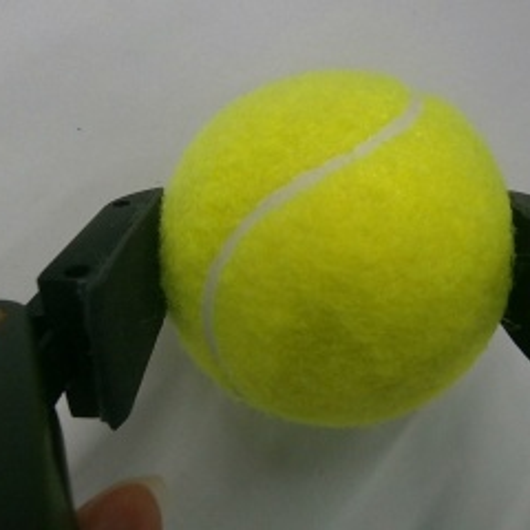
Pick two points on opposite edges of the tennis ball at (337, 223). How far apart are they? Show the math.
Physical span: about 5.1 cm
Edges: (337, 71), (337, 425)
Span in the image = 425 - 71 = 354 px
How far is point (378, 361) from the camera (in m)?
0.06
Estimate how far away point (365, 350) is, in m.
0.06
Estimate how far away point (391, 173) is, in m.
0.06
